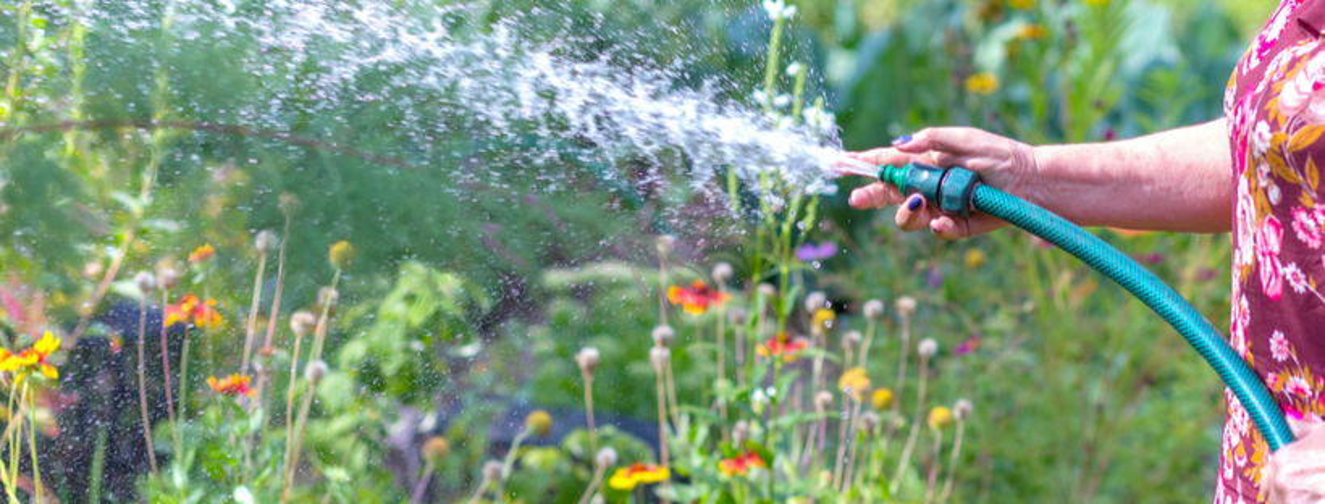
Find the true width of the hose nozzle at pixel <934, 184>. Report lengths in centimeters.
3.1 cm
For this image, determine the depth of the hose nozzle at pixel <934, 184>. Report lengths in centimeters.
115.5 cm
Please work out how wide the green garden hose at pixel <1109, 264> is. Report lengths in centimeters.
2.0 cm
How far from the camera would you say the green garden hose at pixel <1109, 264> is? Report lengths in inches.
42.7 in
